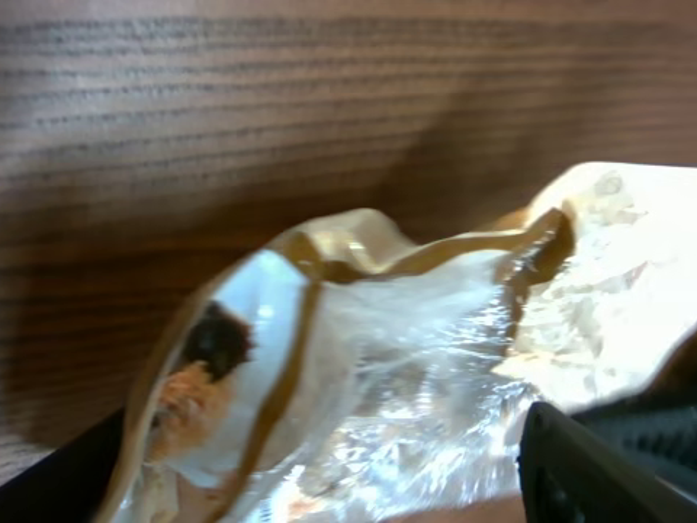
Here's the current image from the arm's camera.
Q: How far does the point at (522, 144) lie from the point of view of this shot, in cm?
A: 25.7 centimeters.
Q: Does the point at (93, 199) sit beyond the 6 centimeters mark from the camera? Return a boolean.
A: True
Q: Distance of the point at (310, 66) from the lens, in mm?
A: 171 millimeters.
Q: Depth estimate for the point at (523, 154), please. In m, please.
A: 0.260 meters.
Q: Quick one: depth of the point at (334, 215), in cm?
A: 19.3 centimeters.
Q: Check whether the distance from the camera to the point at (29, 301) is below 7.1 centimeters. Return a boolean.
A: False
